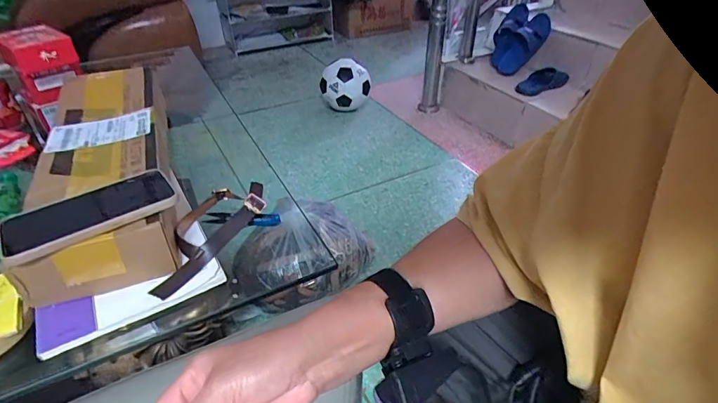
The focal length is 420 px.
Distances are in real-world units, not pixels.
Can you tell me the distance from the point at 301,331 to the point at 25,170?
87.9cm

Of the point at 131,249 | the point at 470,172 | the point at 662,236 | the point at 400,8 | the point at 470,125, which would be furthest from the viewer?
the point at 400,8

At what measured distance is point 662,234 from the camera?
0.758ft

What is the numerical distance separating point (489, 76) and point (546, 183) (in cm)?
146.0

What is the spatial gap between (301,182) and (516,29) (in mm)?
1025

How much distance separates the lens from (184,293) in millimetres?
437

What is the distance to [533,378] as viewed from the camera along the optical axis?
1.185 ft

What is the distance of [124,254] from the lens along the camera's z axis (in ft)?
1.387

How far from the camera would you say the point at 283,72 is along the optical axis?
97.55 inches

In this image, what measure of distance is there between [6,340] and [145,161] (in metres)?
0.237

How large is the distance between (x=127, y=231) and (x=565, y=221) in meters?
0.390

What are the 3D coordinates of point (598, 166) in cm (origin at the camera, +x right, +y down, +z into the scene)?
(14.9, -2.2, 26.0)

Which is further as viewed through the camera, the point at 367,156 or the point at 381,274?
the point at 367,156

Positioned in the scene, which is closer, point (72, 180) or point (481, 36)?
point (72, 180)

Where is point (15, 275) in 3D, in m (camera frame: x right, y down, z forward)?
(-0.324, 0.070, 0.394)

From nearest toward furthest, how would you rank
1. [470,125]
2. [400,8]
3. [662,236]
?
[662,236], [470,125], [400,8]

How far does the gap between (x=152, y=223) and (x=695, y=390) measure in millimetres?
448

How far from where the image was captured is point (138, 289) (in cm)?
44.9

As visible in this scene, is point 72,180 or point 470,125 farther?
point 470,125

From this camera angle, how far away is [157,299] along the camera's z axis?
0.428 metres

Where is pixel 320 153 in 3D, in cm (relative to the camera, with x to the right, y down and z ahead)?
(-14.4, -18.1, 157.2)

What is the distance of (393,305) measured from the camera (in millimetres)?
319

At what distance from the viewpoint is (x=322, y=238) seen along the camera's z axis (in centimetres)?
89.8
